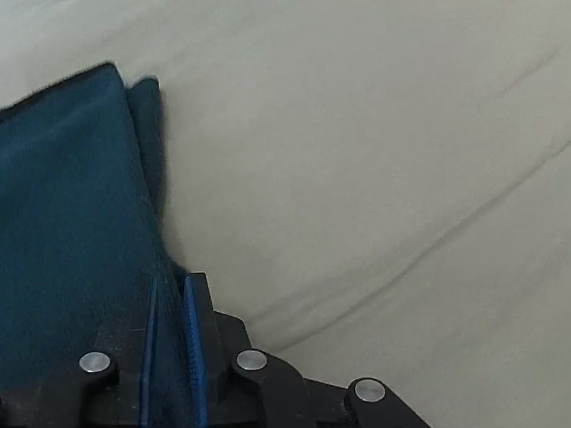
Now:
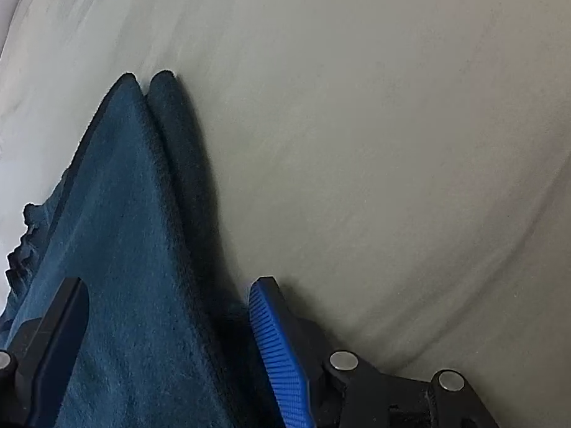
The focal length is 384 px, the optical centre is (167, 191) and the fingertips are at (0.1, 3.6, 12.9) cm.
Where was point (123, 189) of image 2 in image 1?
[69, 147]
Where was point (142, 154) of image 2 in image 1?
[109, 127]
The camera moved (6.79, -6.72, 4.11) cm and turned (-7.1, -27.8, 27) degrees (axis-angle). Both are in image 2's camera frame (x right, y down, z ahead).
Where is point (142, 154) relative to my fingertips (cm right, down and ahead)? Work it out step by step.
Same point in image 1: (109, 127)
Lens distortion: small
With the camera's turn undone = (109, 127) rotated by (7.1, 27.8, -27) degrees = (258, 66)
Disparity in x = 258 - 142 = 116 px
Pixels from centre = 258 - 167 = 91 px
Depth = (focal length * move right - pixels from centre * move ahead) / disparity = (384 * 6.79 - 91 * 4.11) / 116 = (2607.36 - 374.01) / 116 = 2233.35 / 116 = 19.3 cm
Right of the camera = (x - centre x) * depth / focal length = (142 - 167) * 19.3 / 384 = -1.3 cm
Down from the camera = (y - centre y) * depth / focal length = (154 - 191) * 19.3 / 384 = -1.9 cm
From the fingertips = (right, down, depth) - fingertips = (-1.3, -1.9, 19.3) - (0.1, 3.6, 12.9) = (-1.4, -5.5, 6.4) cm
Between the fingers? no
